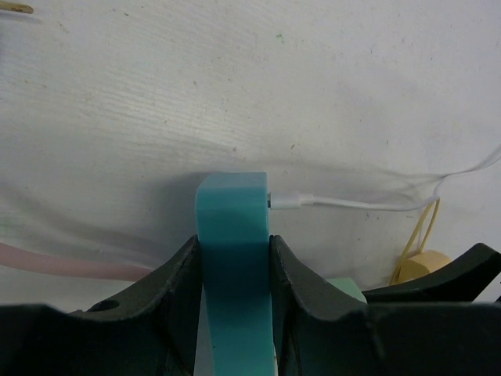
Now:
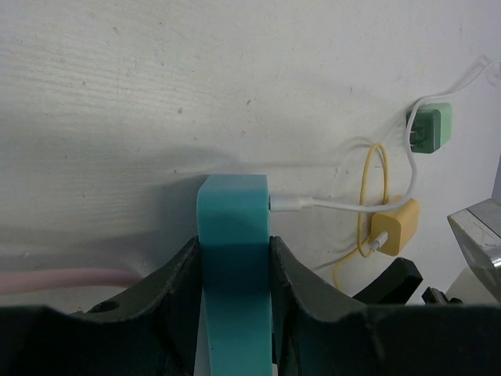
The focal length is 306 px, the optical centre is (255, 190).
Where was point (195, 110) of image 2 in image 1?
[247, 149]
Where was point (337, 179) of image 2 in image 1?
[367, 224]
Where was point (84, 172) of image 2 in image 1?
[153, 190]
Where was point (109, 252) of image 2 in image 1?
[161, 259]
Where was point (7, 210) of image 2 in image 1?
[95, 212]
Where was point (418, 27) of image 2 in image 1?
[458, 91]
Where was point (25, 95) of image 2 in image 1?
[124, 127]
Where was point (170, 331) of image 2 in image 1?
on the gripper
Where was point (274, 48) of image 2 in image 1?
[319, 103]
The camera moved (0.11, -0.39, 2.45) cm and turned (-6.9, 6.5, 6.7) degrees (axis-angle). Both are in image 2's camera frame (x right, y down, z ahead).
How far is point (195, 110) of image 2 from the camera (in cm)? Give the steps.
Match in image 1: (247, 149)
Lens distortion: small
With the camera's turn undone = (247, 149) rotated by (6.9, -6.5, -6.7) degrees = (204, 113)
Parallax in x = 204 − 195 = 9 px, too small to triangulate
Depth by eye ≈ 16.0 cm
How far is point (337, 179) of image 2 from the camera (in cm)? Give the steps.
Match in image 1: (367, 224)
Lens distortion: small
With the camera's turn undone = (367, 224) rotated by (6.9, -6.5, -6.7) degrees = (330, 176)
Parallax in x = 330 − 337 = -7 px, too small to triangulate
Depth by eye ≈ 24.6 cm
